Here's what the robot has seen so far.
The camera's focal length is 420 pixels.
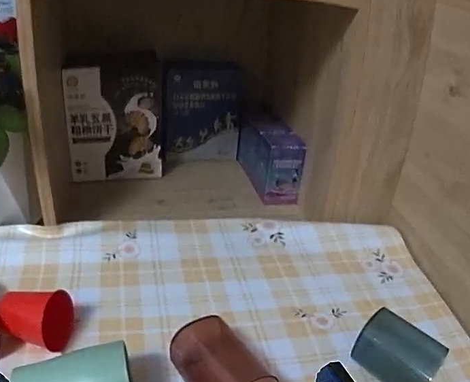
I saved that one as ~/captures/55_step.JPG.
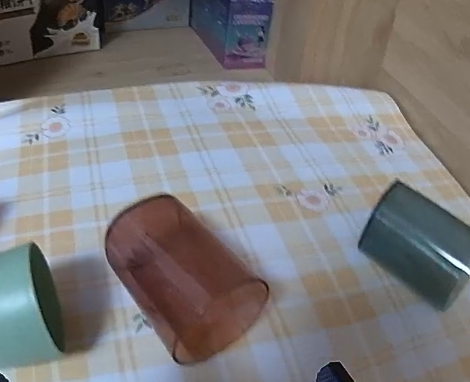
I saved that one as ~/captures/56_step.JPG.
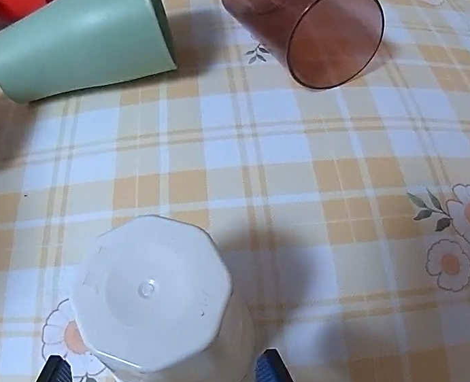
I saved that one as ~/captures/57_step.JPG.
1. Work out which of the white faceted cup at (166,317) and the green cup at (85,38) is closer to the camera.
the white faceted cup
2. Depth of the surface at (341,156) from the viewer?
around 22.6 cm
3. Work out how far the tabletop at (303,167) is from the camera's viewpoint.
around 22.2 cm
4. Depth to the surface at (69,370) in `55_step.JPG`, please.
around 30.3 cm
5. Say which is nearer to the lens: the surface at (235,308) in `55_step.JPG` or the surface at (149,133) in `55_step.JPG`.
the surface at (235,308) in `55_step.JPG`
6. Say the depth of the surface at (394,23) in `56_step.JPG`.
around 51.6 cm
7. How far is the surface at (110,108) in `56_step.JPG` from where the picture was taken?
around 44.9 cm
